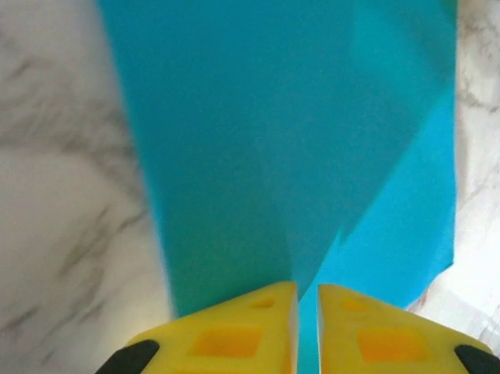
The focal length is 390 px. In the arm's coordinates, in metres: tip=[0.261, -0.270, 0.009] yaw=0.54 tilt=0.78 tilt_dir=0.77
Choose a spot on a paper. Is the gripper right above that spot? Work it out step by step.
Paper: at (284, 95)
Spot straight below the gripper: (299, 298)
Gap right in the picture ~ -0.004 m
Gap up in the picture ~ 0.050 m
Picture right, in the arm's axes = (cos(yaw), sin(yaw)) = (cos(0.54), sin(0.54)) = (0.858, 0.514)
Picture up, in the arm's axes = (-sin(yaw), cos(yaw)) = (-0.514, 0.858)
Move = gap right * picture right + gap up * picture up = -0.004 * (0.858, 0.514) + 0.050 * (-0.514, 0.858) = (-0.029, 0.041) m
New position = tip + move = (0.261, -0.270) + (-0.029, 0.041) = (0.232, -0.229) m
Distance to move = sqrt((-0.029)**2 + 0.041**2) = 0.050 m
Lined up (within 0.02 m)? 0.050 >= 0.02, so no
